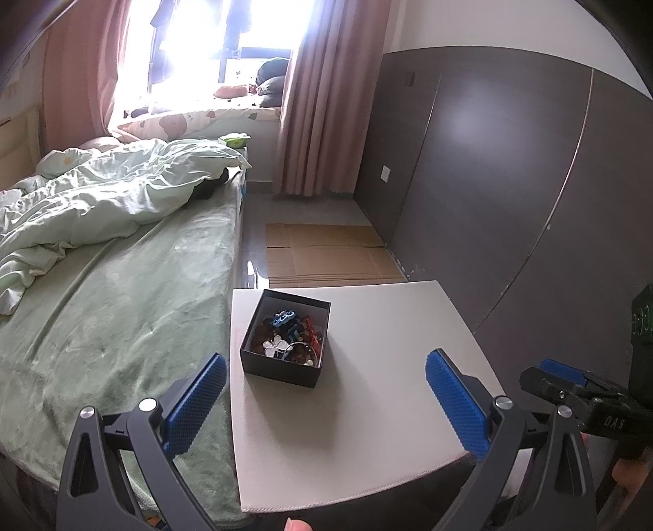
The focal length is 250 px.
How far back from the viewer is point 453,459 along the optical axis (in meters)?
0.258

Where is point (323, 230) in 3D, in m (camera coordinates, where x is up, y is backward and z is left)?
(0.303, -1.516, 0.020)

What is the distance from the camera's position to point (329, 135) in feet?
4.840

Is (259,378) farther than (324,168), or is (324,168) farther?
(324,168)

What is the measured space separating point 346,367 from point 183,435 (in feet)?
1.074

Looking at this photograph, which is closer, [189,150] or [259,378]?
[259,378]

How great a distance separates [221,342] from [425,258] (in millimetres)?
1008

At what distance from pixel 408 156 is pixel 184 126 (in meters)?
1.468

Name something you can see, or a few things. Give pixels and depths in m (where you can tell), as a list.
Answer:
- window [196,45]
- jewelry [288,340]: 0.351 m
- box [282,374]: 0.317 m

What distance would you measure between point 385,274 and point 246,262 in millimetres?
715

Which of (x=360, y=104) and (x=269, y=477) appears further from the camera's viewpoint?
(x=360, y=104)

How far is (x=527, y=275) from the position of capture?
0.596 m

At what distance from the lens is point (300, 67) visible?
3.629 feet

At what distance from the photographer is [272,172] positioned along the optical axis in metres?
1.698

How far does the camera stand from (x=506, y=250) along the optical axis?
67.6cm

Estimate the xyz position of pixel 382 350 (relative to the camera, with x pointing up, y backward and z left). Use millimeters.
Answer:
(-118, -403, -94)

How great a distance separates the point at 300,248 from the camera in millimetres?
1351

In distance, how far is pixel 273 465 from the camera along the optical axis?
0.242 meters
